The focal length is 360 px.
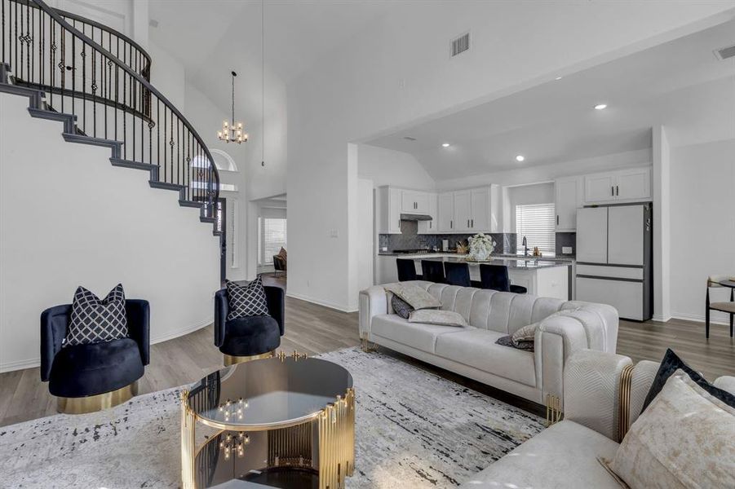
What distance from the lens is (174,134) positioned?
7.87 m

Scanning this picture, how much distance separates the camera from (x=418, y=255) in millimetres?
7316

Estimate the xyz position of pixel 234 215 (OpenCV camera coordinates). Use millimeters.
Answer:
(-3839, -836, 10391)

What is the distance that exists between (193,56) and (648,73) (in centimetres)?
836

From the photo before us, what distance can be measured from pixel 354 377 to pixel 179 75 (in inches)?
320

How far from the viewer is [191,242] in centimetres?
480

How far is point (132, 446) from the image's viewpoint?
224cm

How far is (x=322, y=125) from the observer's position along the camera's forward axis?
21.4 ft

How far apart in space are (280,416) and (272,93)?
7.82m

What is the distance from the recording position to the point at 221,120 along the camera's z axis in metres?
10.1

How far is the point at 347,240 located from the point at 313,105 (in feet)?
8.98

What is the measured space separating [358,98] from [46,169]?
13.4 ft

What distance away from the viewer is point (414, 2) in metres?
4.83

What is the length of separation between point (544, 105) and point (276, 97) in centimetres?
568

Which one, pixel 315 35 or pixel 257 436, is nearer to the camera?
pixel 257 436

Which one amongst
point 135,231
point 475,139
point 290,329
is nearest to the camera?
point 135,231

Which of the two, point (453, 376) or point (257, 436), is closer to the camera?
point (257, 436)

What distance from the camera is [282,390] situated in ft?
7.00

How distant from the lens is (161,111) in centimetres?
757

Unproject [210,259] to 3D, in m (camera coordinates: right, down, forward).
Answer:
(-2.26, 0.22, 5.20)

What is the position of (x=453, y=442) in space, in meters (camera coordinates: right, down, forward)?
(0.54, 1.25, 2.26)

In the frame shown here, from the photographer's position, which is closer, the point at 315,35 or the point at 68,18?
the point at 68,18

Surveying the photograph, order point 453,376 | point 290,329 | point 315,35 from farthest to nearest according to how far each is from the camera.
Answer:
1. point 315,35
2. point 290,329
3. point 453,376
